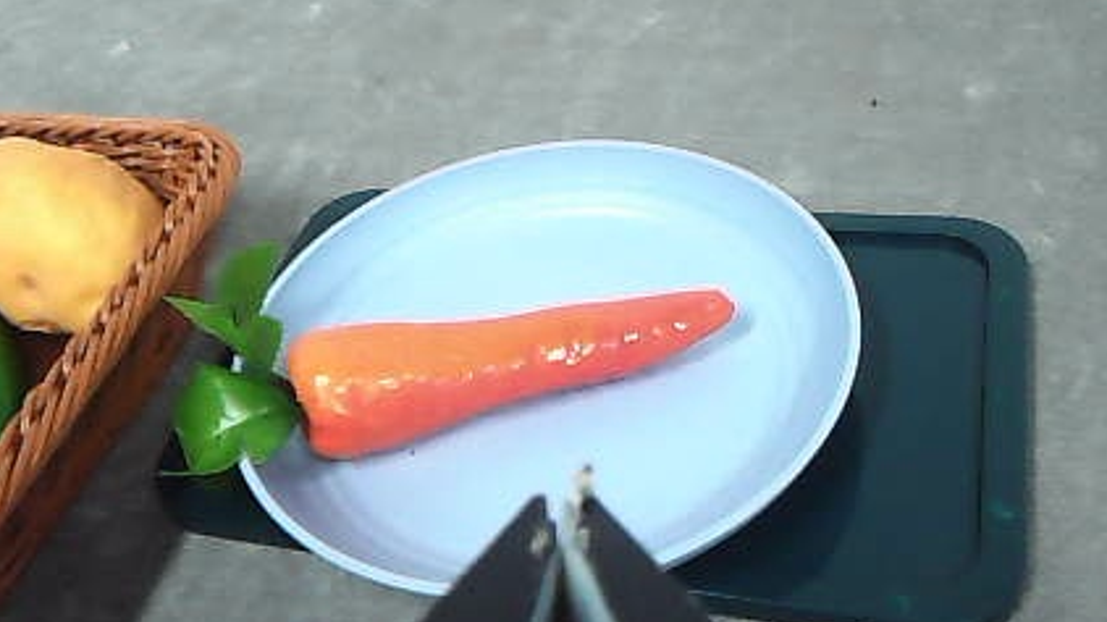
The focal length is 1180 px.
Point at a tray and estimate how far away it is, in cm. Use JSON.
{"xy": [898, 536], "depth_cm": 32.8}
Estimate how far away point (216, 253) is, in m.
0.473
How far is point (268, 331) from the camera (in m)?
0.373
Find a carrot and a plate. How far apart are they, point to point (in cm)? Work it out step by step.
Carrot: at (379, 387), depth ≈ 34.7 cm
Plate: at (693, 444), depth ≈ 35.5 cm
Offset across the image ≈ 9.5 cm
Depth offset = 35.5 − 34.7 = 0.8 cm
Distance = √(offset across the image² + depth offset²) = √(9.5² + 0.8²) = 9.5 cm
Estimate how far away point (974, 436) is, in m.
0.348
